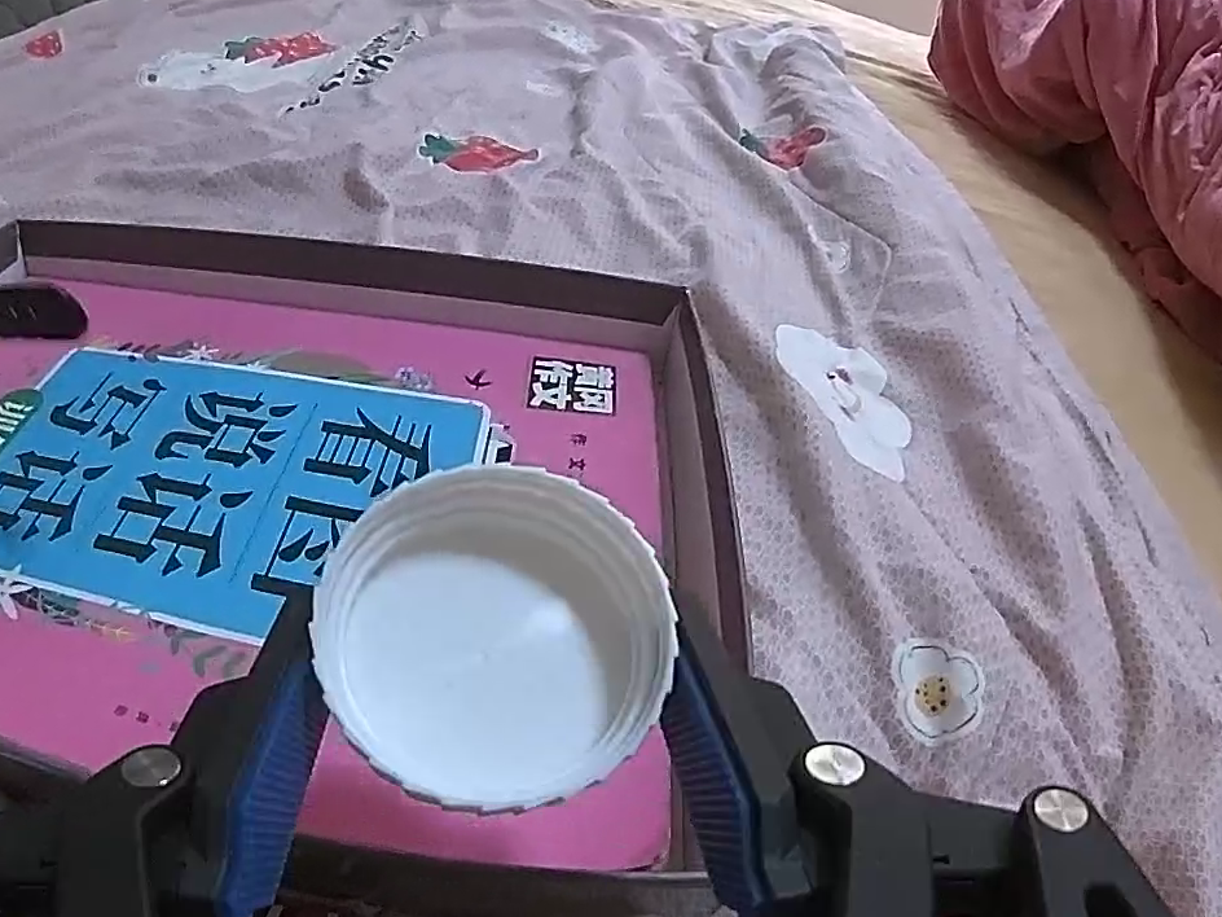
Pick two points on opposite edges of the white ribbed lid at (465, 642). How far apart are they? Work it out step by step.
Real size: about 4.9 cm
Edge pixels: (315, 668), (673, 608)
Apparent size = sqrt((673 - 315)^2 + (668 - 608)^2) = 363 px
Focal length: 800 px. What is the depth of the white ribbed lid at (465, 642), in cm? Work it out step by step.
Distance from the camera = focal length * real size / apparent size = 800 * 4.9 / 363 = 10.8 cm
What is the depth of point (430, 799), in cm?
9.2
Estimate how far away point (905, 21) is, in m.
2.348
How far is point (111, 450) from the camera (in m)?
0.241
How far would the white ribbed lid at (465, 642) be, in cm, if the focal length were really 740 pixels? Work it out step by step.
Distance from the camera = focal length * real size / apparent size = 740 * 4.9 / 363 = 10.0 cm
